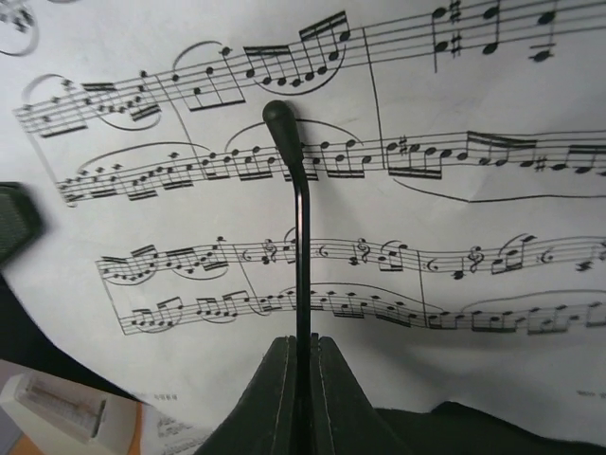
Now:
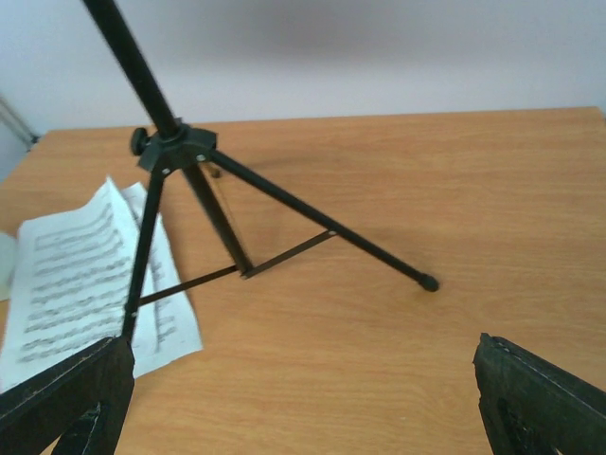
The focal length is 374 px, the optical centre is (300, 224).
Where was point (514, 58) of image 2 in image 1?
out of view
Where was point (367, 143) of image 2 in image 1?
hidden
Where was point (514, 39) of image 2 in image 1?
out of view
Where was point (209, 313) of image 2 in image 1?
out of view
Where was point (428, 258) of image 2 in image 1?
out of view
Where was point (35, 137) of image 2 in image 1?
hidden
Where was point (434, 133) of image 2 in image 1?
hidden
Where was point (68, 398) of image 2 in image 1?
on the gripper
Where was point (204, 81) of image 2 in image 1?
hidden
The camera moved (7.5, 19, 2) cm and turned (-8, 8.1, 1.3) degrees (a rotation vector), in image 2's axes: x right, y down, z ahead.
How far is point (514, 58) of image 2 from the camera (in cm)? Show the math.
Same point in image 1: out of view, so can't triangulate
Estimated depth: about 55.4 cm
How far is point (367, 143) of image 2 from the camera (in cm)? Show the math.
Same point in image 1: hidden, so can't triangulate
Estimated depth: about 63.0 cm
